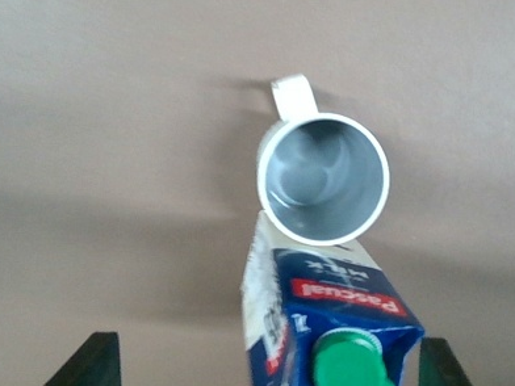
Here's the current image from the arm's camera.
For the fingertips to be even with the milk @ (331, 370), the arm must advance 5cm.
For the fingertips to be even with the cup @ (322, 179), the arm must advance 25cm.
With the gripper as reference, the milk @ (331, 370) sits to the right.
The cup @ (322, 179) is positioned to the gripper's right.
